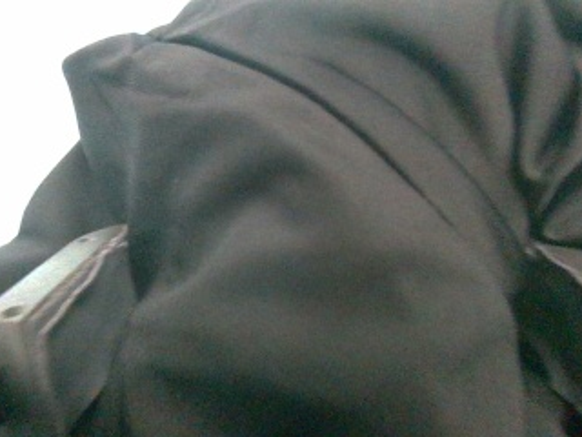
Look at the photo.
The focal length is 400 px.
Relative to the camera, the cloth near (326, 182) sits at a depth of 0.089 m.
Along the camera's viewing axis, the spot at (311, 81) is 0.100 m out.
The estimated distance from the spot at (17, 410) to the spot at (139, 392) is 0.021 m.
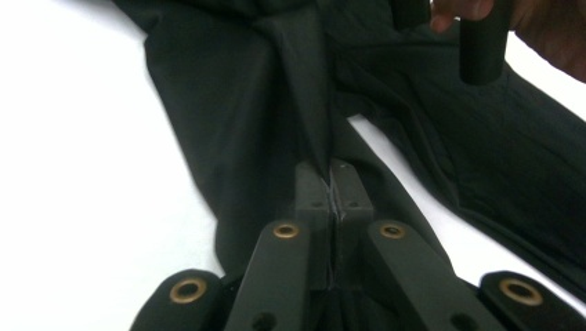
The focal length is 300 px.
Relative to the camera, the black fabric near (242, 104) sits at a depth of 0.161 m.
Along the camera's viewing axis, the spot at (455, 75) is 0.254 m out.
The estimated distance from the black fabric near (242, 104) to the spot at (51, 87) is 0.090 m.
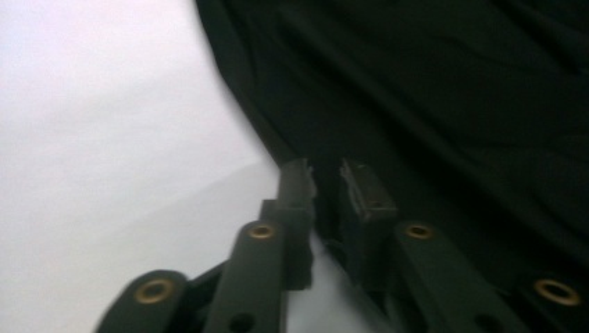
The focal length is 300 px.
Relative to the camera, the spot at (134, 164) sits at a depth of 0.109 m.
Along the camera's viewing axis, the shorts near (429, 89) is 0.131 m out.
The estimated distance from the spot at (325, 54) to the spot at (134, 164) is 0.085 m.
